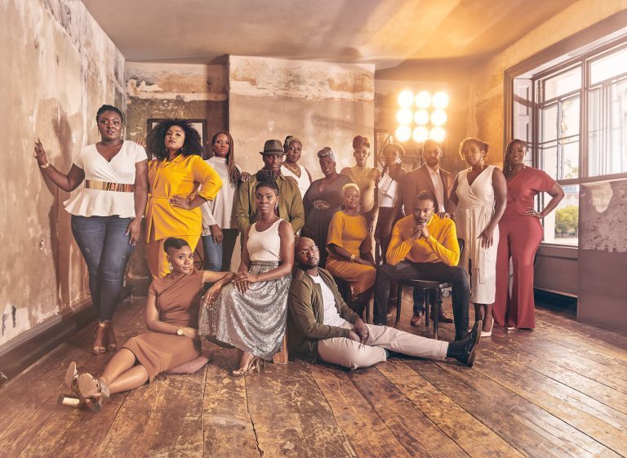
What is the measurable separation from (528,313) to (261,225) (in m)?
2.62

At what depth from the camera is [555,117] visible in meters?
5.87

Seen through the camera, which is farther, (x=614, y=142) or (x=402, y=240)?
(x=614, y=142)

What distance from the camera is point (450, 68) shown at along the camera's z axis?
6.98 m

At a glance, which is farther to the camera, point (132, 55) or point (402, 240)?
point (132, 55)

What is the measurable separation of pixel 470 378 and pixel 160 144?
288 cm

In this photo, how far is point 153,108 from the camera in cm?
673

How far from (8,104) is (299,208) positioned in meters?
2.16

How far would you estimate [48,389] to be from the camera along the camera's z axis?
111 inches

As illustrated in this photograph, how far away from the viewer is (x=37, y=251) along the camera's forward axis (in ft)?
11.8

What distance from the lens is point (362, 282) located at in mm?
3953

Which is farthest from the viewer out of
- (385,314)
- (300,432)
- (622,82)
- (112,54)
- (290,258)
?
(112,54)

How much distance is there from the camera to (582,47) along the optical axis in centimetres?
509

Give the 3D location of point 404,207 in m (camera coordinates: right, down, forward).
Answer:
(0.91, -0.21, 4.85)

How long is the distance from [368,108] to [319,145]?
0.90 meters

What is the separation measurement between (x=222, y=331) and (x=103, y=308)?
1.10m

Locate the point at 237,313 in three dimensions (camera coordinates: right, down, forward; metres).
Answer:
(-0.48, 0.53, 3.08)

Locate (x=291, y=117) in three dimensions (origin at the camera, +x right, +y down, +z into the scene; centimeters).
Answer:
(-31, -152, 668)

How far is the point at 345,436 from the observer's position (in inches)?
84.5

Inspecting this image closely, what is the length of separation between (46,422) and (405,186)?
139 inches

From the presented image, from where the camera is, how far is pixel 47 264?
3.82 m

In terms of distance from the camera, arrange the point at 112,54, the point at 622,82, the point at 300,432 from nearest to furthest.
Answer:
the point at 300,432 < the point at 622,82 < the point at 112,54

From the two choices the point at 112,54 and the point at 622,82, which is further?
the point at 112,54
